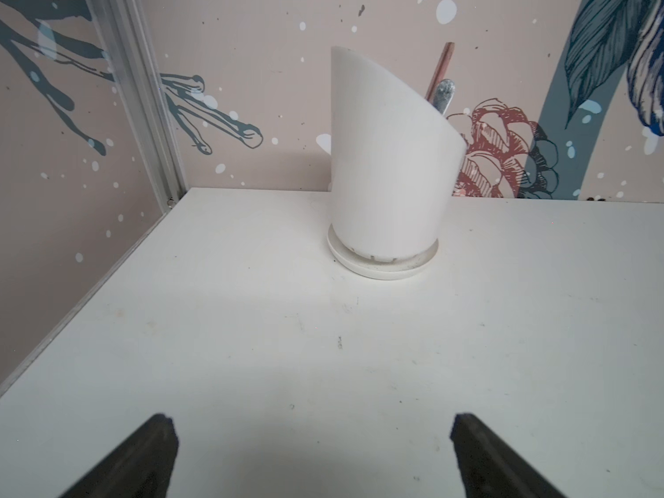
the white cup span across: 4.0in
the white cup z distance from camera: 8.1in
